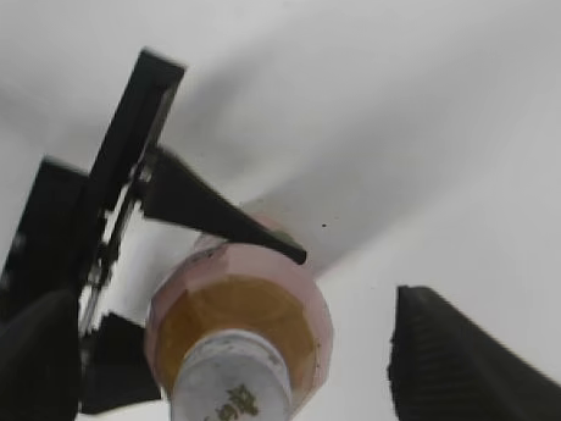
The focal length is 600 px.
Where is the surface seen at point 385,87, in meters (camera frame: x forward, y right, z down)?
(0.352, 0.061, -0.072)

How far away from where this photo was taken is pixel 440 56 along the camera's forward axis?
35.3cm

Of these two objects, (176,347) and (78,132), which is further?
(78,132)

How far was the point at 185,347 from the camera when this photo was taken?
6.40 inches

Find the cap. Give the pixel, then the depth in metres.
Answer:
[229, 414], 0.132 metres

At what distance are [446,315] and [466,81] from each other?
277mm

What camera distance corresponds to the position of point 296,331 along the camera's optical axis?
0.171 metres

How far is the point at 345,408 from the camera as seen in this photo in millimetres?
353

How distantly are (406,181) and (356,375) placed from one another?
117 millimetres

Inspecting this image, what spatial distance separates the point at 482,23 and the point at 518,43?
0.024 metres

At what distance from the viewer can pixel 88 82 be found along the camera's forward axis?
346 millimetres

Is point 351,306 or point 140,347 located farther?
point 351,306

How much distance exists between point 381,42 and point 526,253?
0.485ft

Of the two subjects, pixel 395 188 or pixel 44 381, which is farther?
pixel 395 188

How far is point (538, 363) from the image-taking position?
0.356m

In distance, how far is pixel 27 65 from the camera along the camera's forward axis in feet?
1.130

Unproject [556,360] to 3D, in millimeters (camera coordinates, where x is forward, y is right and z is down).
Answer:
(356, 158, 86)

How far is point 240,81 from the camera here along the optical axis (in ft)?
1.146
